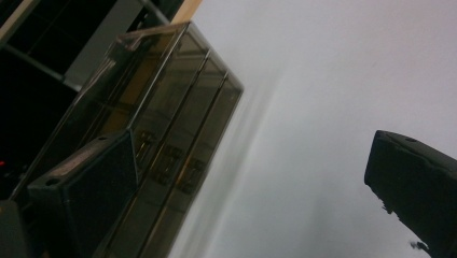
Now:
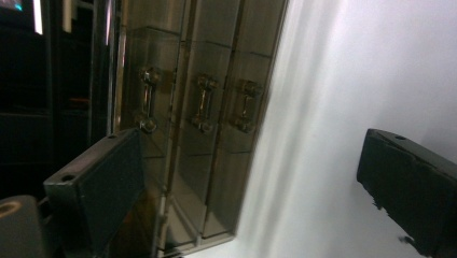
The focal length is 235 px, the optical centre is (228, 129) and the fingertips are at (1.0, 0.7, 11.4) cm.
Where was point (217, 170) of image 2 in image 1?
[157, 223]
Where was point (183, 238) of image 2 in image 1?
out of view
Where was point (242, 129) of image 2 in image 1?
[186, 191]
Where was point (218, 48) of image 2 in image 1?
[187, 135]
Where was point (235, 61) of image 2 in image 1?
[194, 145]
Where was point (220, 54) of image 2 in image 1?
[187, 138]
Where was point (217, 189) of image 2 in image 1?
[151, 240]
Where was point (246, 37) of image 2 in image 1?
[203, 133]
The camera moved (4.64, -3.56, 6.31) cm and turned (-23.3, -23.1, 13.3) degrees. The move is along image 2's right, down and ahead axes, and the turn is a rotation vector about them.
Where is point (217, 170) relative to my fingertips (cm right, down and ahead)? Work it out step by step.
Match in image 1: (157, 223)
Lens distortion: small
Without the rotation = (157, 223) rotated by (23.3, 23.1, -13.3) degrees = (266, 123)
Parallax in x = 266 - 217 = 49 px
Pixels from centre = 266 - 228 = 38 px
Depth = (focal length * move right - pixels from centre * move ahead) / parallax = (235 * 4.64 - 38 * 6.31) / 49 = (1090.4 - 239.78) / 49 = 850.62 / 49 = 17.4 cm
Right of the camera = (x - centre x) * depth / focal length = (217 - 228) * 17.4 / 235 = -0.8 cm
Down from the camera = (y - centre y) * depth / focal length = (170 - 129) * 17.4 / 235 = 3.0 cm
Offset = (right, down, depth) - fingertips = (-0.8, 3.0, 17.4) - (1.0, 0.7, 11.4) = (-1.8, 2.3, 6.0) cm
Between the fingers? no
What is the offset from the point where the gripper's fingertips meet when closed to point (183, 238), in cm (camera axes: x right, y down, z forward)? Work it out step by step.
Match in image 1: out of view, so can't triangulate
Estimated depth ~ 17.2 cm
Right of the camera = (x - centre x) * depth / focal length = (183 - 228) * 17.2 / 235 = -3.3 cm
Down from the camera = (y - centre y) * depth / focal length = (238 - 129) * 17.2 / 235 = 8.0 cm
Offset = (right, down, depth) - fingertips = (-3.3, 8.0, 17.2) - (1.0, 0.7, 11.4) = (-4.3, 7.3, 5.8) cm
Between the fingers? no
